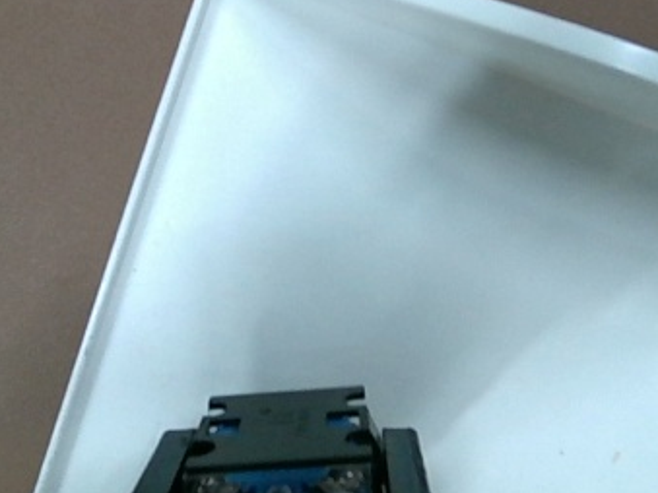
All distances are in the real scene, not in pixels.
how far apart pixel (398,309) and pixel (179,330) About 5 cm apart.
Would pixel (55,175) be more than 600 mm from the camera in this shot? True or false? false
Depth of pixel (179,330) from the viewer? Looks like 19 cm.
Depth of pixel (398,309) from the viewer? 19 cm from the camera.
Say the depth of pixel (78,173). The depth is 25 cm.
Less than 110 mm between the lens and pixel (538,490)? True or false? false
